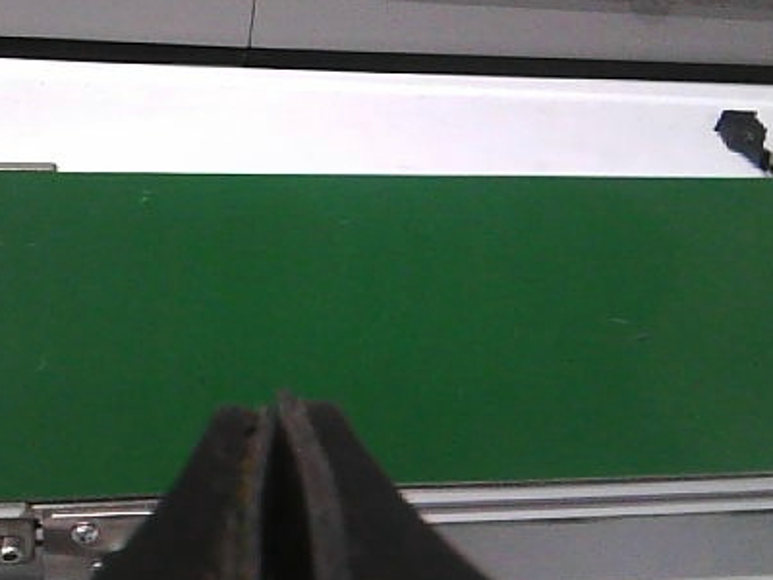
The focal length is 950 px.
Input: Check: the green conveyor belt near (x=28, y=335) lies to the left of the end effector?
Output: Yes.
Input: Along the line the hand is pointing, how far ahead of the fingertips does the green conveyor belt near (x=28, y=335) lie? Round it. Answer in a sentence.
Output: Along where the gripper points, the separation between its tips and the green conveyor belt near (x=28, y=335) is 20 cm.
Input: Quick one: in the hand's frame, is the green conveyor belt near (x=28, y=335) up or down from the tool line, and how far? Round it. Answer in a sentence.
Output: The gripper's vertical error to the green conveyor belt near (x=28, y=335), expressed in its own frame, is 7 cm down.
